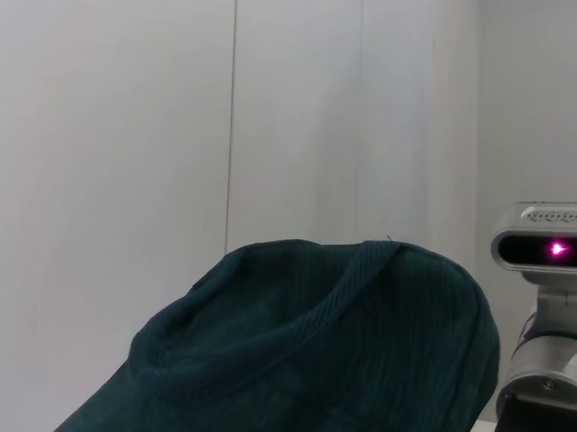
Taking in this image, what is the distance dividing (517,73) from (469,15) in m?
0.211

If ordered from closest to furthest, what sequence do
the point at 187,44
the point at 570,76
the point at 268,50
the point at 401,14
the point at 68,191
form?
the point at 68,191 < the point at 187,44 < the point at 268,50 < the point at 401,14 < the point at 570,76

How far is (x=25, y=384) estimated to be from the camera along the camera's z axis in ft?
1.571

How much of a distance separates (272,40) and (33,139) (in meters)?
0.408

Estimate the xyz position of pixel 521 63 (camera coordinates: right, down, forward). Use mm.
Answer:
(671, -437, 1559)

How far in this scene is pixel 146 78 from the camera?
1.957 feet

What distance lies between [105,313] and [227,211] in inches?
8.27

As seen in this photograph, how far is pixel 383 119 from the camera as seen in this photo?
1082mm

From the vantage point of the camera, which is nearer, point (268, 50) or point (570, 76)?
point (268, 50)

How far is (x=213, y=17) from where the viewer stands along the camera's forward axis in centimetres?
68.7

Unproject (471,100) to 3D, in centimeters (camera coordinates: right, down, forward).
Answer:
(53.1, -33.5, 156.1)

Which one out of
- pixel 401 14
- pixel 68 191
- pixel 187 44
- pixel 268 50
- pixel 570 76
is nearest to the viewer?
pixel 68 191

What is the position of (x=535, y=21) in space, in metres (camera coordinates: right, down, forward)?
(0.705, -0.554, 1.550)

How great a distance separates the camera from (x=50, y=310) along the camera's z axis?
19.65 inches

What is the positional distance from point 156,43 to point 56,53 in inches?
5.04

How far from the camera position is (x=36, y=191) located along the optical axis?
49.0 centimetres

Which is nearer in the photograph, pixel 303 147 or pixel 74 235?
pixel 74 235

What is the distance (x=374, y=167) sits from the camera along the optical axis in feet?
3.429

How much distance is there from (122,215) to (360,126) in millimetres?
557

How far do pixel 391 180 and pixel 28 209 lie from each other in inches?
30.15

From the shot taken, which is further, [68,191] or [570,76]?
[570,76]

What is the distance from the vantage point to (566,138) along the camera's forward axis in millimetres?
1466

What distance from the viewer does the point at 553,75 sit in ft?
4.937
